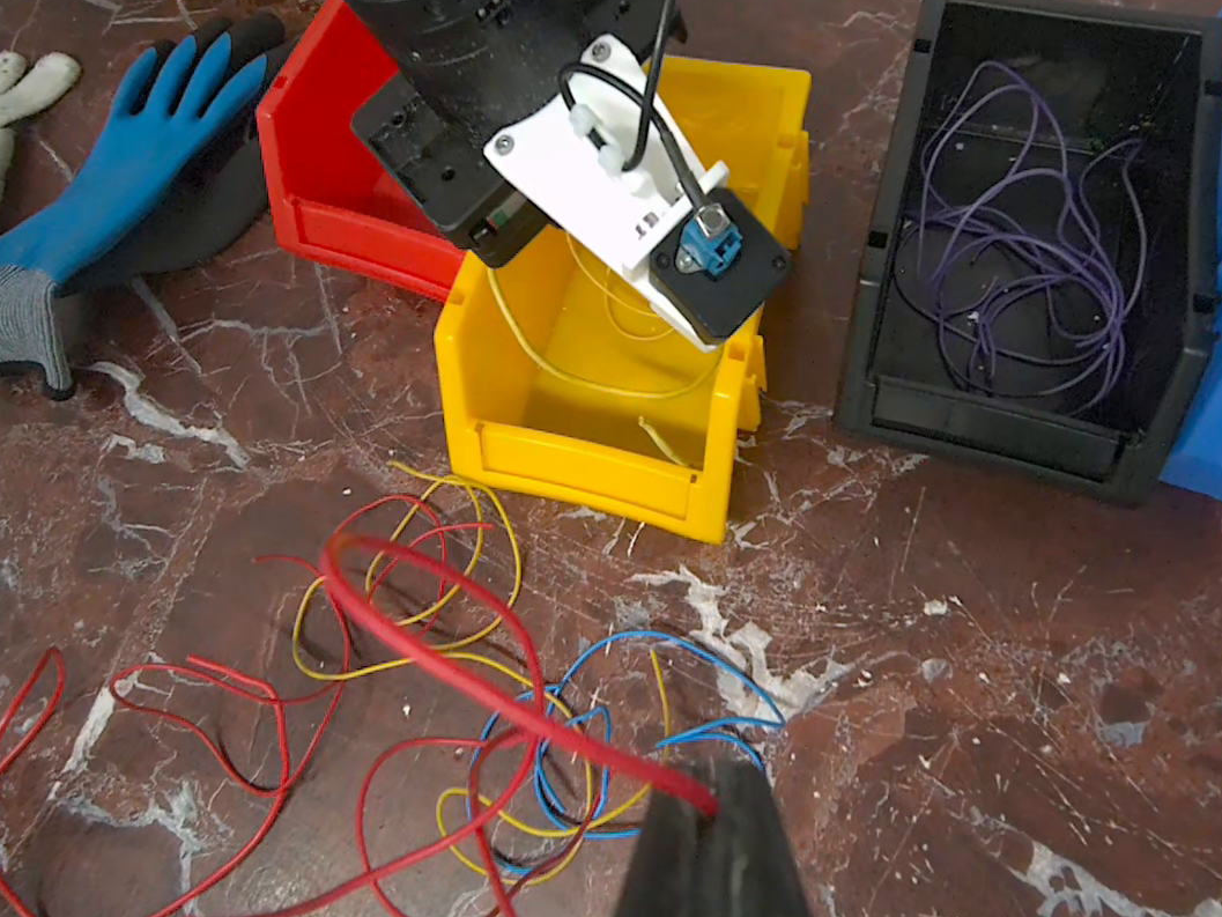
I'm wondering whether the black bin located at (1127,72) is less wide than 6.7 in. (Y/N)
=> Y.
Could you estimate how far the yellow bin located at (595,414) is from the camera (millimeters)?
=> Its depth is about 365 mm.
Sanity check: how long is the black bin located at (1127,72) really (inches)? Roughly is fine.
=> 7 in, roughly.
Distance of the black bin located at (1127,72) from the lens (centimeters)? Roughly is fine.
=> 34 cm from the camera.
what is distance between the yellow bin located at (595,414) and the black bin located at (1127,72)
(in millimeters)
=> About 275 mm apart.
